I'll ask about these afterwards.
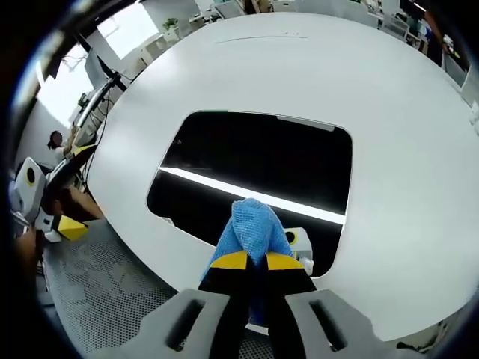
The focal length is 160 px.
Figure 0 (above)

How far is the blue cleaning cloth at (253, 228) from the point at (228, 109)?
7 inches
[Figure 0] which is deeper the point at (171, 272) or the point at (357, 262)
the point at (171, 272)
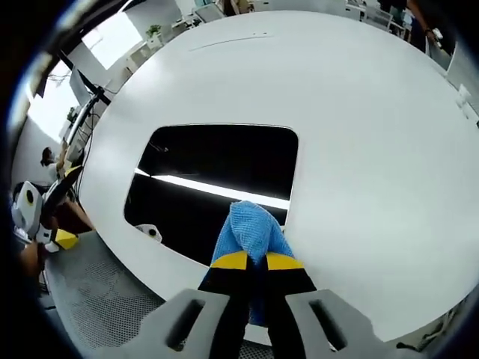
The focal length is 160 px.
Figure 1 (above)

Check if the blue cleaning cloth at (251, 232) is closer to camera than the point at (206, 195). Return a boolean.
true
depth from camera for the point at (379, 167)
5 inches
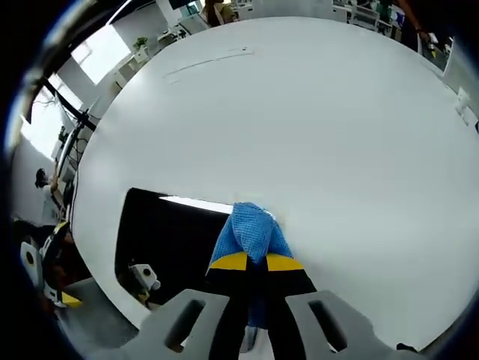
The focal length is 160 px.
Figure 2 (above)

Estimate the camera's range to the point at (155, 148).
9 inches
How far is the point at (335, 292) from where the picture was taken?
4 inches
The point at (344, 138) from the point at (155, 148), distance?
11 inches
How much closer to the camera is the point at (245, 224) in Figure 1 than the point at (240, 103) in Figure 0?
4 inches
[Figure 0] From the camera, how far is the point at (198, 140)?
8 inches
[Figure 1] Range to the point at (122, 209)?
8 inches
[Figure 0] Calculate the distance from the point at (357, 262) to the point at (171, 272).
8 inches
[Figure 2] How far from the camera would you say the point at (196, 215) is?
6 inches
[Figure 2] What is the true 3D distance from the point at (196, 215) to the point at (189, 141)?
4 inches
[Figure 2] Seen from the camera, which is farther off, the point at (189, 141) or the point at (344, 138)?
the point at (189, 141)
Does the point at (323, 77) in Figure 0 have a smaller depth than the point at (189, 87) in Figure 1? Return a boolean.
true
